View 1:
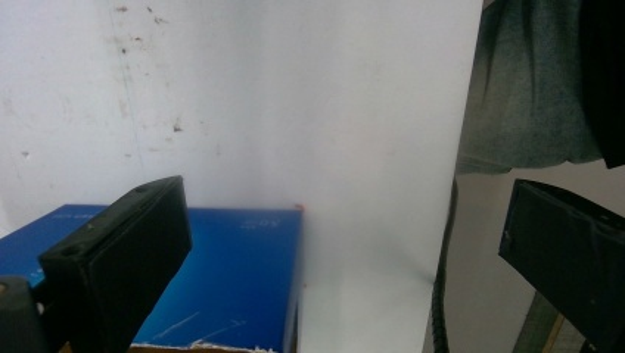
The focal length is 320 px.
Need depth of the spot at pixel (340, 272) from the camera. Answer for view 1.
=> 34.4 centimeters
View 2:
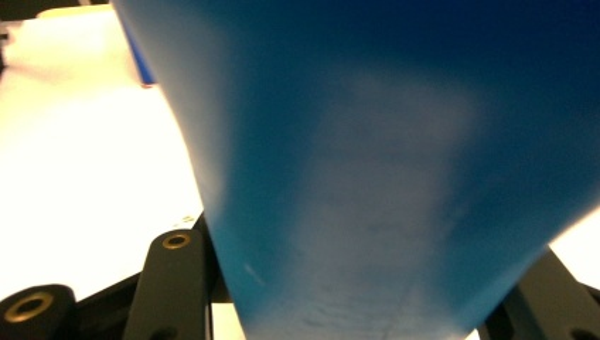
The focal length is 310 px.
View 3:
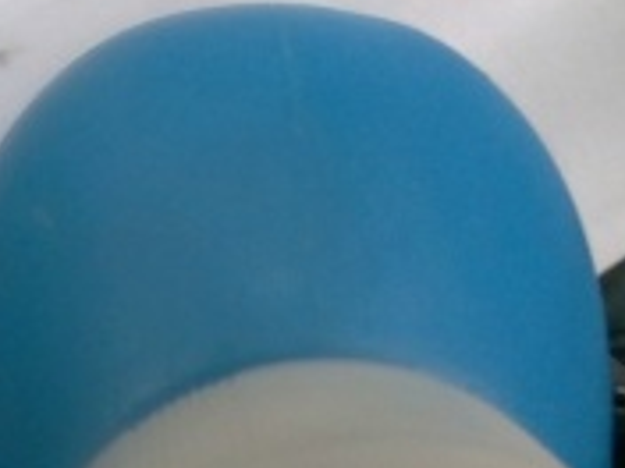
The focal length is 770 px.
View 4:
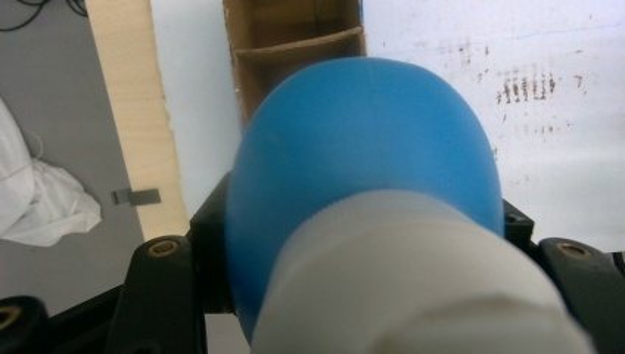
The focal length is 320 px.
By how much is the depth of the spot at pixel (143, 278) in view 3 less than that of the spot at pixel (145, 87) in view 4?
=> 33.5 centimeters
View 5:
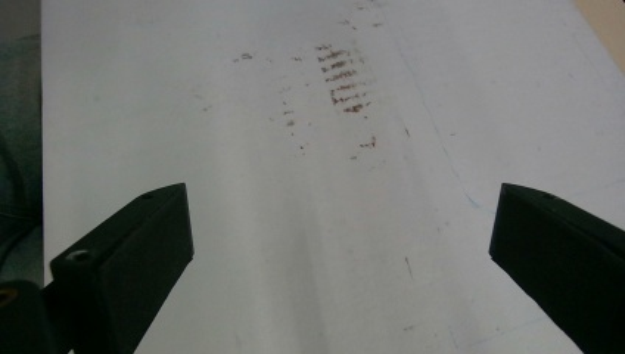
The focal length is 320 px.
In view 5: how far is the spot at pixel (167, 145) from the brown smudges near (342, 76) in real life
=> 15.4 centimeters
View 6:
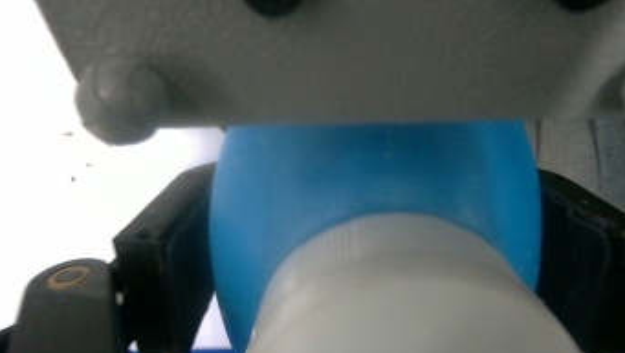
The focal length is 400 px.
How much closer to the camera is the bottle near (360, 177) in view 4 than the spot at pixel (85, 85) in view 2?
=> 25.7 centimeters
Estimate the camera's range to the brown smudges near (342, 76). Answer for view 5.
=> 27.6 centimeters
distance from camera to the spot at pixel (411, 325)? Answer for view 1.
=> 36.8 centimeters
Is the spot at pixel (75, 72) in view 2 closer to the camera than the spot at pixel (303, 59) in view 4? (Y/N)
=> N
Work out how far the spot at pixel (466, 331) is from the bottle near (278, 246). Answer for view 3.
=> 2.1 centimeters
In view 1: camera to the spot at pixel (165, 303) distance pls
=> 19.9 centimeters
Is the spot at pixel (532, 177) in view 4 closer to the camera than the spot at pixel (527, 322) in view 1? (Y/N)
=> Y
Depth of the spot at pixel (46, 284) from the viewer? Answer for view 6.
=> 6.7 centimeters
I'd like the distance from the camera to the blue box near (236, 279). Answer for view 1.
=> 22.4 centimeters
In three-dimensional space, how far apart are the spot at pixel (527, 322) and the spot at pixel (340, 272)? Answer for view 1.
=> 117.6 centimeters
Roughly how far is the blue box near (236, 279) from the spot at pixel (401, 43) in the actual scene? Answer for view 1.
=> 22.5 centimeters
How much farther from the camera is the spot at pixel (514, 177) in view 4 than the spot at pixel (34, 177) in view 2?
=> 17.1 centimeters
